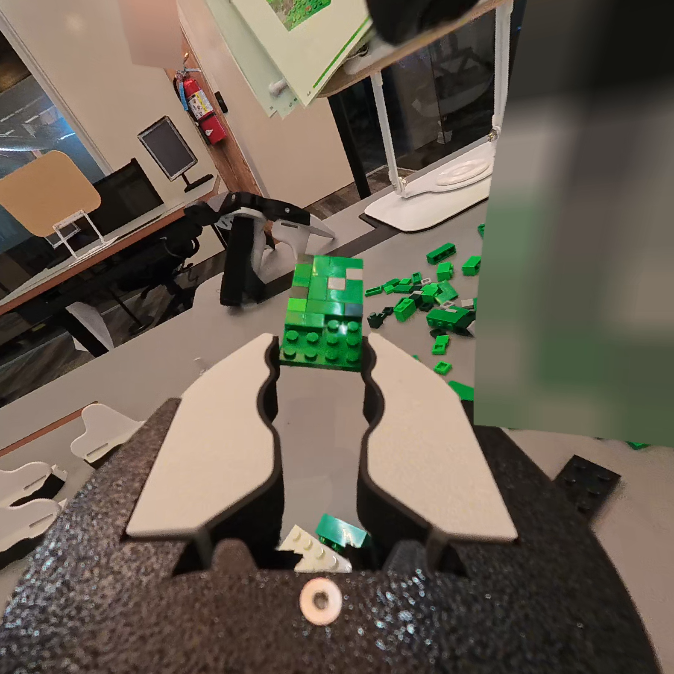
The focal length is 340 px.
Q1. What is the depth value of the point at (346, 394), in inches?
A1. 9.1

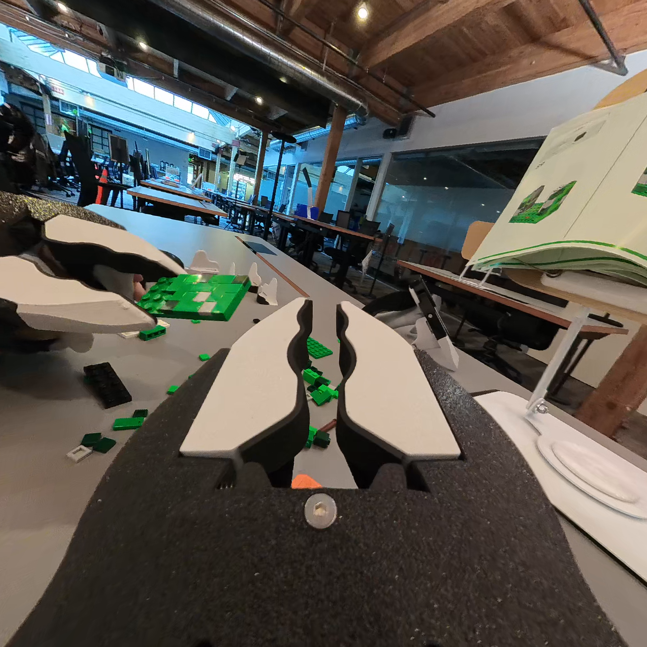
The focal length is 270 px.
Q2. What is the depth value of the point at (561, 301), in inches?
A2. 83.9

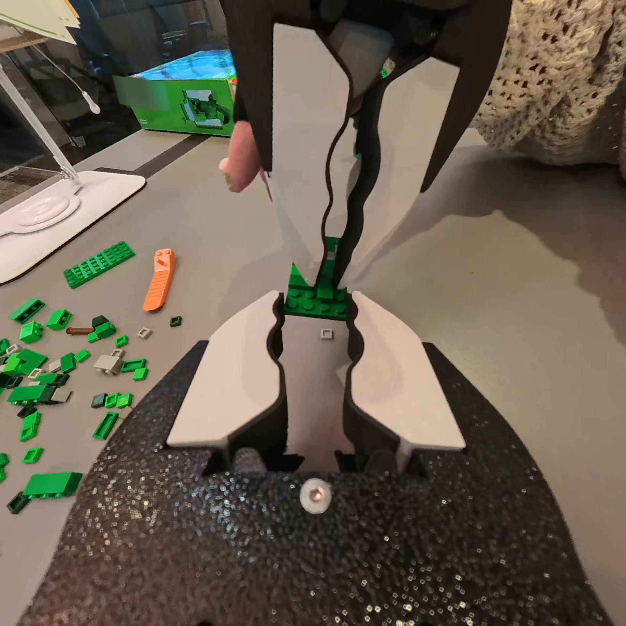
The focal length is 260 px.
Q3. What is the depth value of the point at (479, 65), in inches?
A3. 3.6

